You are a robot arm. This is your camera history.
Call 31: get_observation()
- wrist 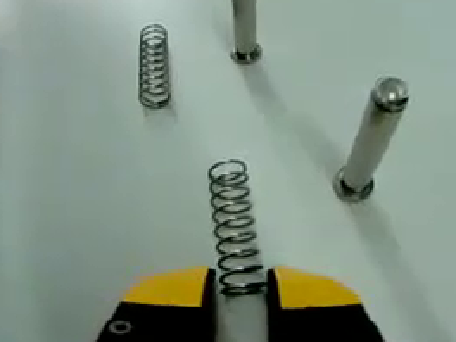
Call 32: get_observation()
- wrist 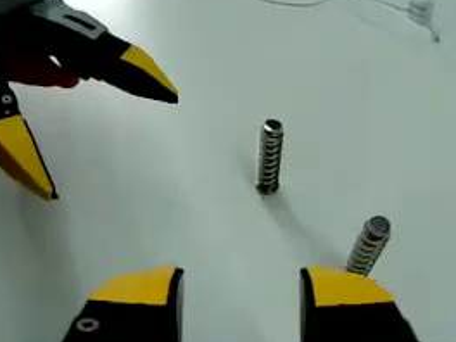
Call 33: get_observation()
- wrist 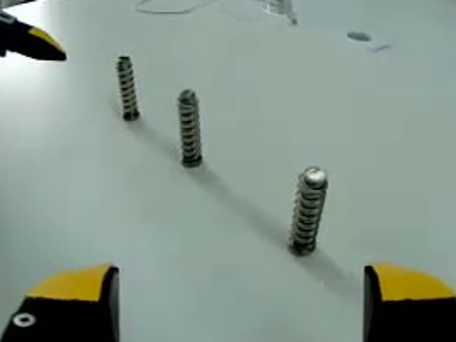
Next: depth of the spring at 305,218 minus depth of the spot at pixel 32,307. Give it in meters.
around 0.107 m
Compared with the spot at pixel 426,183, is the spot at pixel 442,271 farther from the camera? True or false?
false
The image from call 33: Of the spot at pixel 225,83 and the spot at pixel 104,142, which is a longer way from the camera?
the spot at pixel 225,83
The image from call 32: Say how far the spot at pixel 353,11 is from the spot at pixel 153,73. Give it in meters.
around 0.401 m
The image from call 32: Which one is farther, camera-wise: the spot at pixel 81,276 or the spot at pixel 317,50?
the spot at pixel 317,50
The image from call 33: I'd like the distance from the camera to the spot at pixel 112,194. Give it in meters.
around 0.252 m
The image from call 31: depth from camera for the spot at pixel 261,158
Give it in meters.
around 0.158 m
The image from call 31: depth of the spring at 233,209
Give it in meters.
around 0.147 m
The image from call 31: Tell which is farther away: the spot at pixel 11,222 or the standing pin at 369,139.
the spot at pixel 11,222
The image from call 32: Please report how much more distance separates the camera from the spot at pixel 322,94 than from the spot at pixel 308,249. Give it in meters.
around 0.115 m
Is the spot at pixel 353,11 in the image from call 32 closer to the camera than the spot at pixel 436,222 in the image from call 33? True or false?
false
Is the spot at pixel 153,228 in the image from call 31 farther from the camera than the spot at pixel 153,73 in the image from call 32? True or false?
false
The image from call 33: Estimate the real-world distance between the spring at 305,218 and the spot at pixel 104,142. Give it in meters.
around 0.188 m
